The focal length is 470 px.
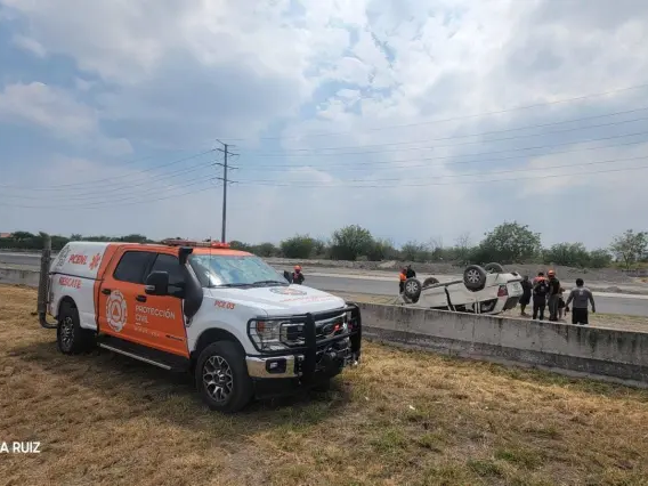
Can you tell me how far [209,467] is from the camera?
4.18 metres

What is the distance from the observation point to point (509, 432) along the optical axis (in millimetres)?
5027

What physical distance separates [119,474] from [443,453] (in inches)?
115

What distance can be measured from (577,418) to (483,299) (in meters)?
6.90

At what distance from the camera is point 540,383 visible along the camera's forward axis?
6.96 metres

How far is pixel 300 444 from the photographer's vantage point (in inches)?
183

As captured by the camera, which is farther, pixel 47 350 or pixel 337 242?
pixel 337 242

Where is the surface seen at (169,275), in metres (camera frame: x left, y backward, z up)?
(2.04, -6.25, -0.43)

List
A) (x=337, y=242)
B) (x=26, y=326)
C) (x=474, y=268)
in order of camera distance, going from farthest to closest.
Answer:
1. (x=337, y=242)
2. (x=474, y=268)
3. (x=26, y=326)

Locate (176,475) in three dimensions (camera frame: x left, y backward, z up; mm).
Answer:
(1262, -4035, -1984)

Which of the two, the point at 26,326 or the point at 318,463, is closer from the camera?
the point at 318,463

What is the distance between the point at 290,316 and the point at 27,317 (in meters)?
9.12

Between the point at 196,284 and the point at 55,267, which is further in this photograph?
the point at 55,267

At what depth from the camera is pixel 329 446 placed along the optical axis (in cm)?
462

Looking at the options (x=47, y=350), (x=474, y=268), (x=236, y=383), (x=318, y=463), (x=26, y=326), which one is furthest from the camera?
(x=474, y=268)

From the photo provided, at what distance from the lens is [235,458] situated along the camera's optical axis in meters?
4.38

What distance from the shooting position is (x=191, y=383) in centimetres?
650

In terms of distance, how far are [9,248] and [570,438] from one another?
89.1 meters

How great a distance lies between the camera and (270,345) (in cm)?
519

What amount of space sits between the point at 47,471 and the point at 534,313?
12479 millimetres

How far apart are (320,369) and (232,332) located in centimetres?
109

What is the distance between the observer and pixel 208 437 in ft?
15.7

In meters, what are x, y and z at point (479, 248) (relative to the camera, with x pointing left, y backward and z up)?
(-18.94, -57.95, -0.65)
